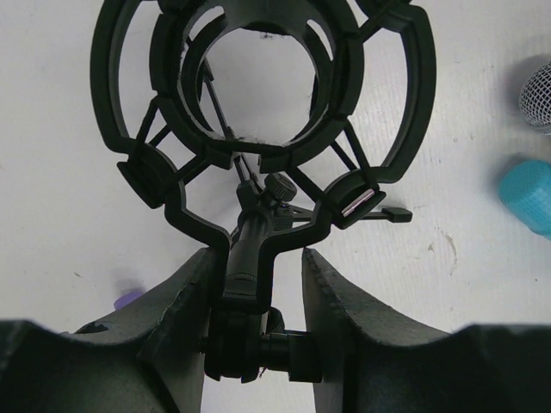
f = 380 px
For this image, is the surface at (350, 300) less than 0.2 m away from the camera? yes
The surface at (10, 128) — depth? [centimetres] 29.5 cm or so.
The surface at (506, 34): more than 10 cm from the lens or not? yes
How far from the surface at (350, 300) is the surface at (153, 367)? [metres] It's about 0.049 m.
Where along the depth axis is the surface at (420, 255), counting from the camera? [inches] The surface at (420, 255) sits about 11.9 in away.
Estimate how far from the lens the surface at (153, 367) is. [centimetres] Depth: 6.0 cm.
